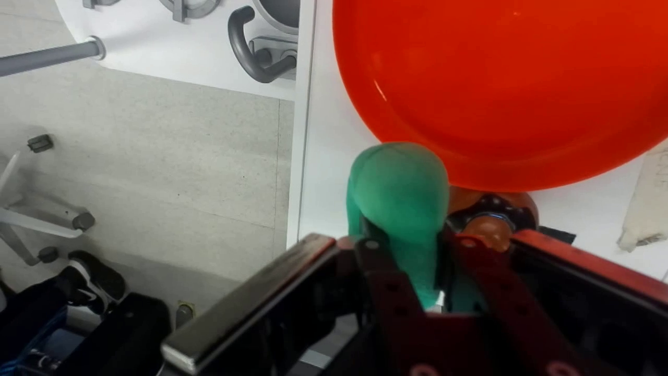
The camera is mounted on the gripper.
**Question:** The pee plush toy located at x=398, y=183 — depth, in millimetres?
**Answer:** ~145 mm

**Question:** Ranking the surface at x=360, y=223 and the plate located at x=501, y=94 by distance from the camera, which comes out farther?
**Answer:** The plate located at x=501, y=94

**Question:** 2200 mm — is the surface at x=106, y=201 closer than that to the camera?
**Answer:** Yep

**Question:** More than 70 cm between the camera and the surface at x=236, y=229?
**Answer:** Yep

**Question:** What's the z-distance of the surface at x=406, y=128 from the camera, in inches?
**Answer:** ~9.0 in

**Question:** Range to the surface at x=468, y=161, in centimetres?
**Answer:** ~22.5 cm

